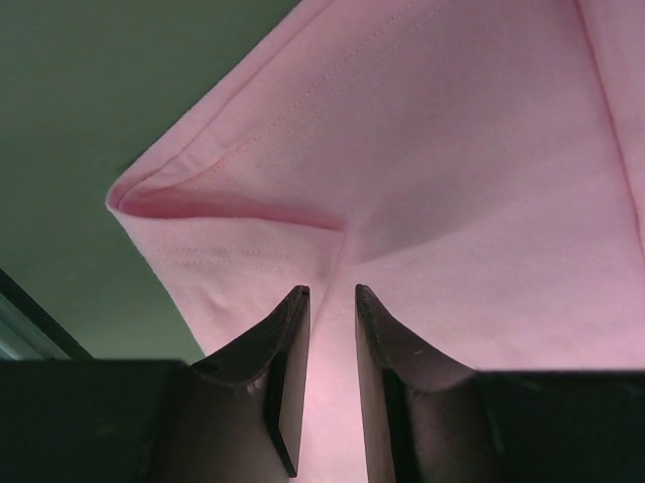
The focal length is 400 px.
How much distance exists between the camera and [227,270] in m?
0.167

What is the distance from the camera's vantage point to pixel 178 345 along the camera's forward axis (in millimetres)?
198

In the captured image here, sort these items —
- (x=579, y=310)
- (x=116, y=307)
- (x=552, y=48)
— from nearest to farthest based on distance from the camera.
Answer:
1. (x=552, y=48)
2. (x=579, y=310)
3. (x=116, y=307)

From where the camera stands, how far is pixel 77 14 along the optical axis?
0.415ft

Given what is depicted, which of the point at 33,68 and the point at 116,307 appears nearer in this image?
the point at 33,68

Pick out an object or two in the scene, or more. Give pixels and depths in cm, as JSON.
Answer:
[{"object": "pink t-shirt", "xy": [453, 150], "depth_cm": 13.8}]

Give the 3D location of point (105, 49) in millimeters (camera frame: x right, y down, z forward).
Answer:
(-75, -65, 131)

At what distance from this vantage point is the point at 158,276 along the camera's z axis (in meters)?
0.172

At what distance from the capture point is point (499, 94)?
0.127m

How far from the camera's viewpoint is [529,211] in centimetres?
14.6

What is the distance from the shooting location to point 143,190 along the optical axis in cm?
15.3

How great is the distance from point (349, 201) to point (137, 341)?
0.133 m

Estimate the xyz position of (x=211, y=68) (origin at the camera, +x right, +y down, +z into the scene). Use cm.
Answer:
(-3.9, -5.8, 13.1)

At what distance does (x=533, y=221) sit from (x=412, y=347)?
0.092 meters

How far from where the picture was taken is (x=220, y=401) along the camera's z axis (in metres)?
0.044

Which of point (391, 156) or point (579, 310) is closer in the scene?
point (391, 156)

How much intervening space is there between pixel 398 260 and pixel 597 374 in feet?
0.424

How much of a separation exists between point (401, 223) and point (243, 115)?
0.234 feet
